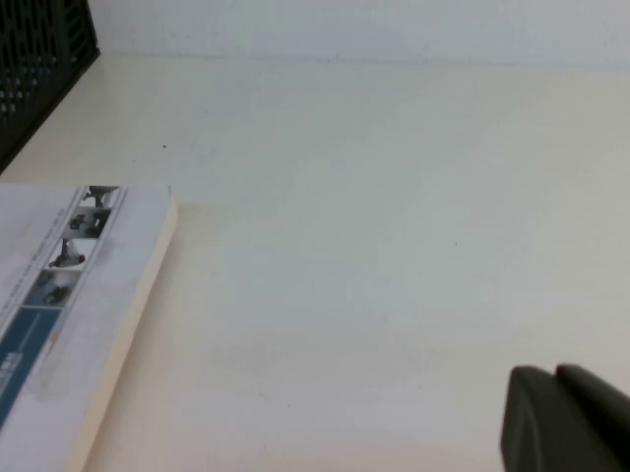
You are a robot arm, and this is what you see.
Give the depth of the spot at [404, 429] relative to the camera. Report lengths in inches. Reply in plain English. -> From the viewpoint of this photo, the spot at [404, 429] is 10.8 in away.
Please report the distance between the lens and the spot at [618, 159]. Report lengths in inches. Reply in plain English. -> The spot at [618, 159] is at a depth of 17.4 in.
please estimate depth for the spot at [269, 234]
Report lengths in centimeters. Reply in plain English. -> From the viewpoint of this photo, the spot at [269, 234] is 37.7 cm away.
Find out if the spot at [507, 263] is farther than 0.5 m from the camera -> No
